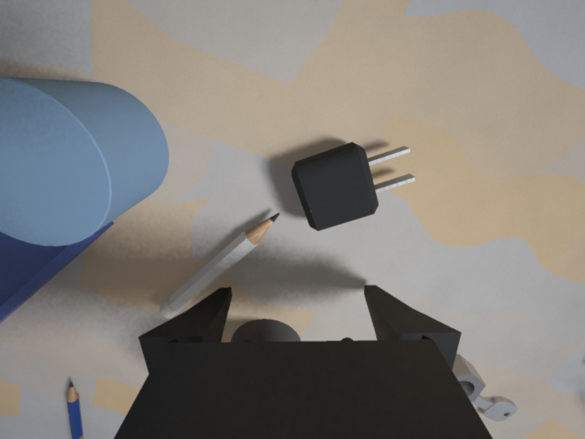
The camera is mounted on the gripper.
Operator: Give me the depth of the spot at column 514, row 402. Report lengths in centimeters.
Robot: The spot at column 514, row 402 sits about 19.5 centimeters away.
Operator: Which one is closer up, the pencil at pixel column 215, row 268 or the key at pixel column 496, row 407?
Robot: Should be the pencil.
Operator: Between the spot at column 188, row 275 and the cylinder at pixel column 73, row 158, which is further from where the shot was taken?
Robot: I'd go with the spot at column 188, row 275.
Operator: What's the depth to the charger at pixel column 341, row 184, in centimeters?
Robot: The charger at pixel column 341, row 184 sits about 11.5 centimeters away.
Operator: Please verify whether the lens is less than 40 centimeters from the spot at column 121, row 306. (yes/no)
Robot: yes
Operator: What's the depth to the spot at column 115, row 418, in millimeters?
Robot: Its depth is about 207 millimeters.
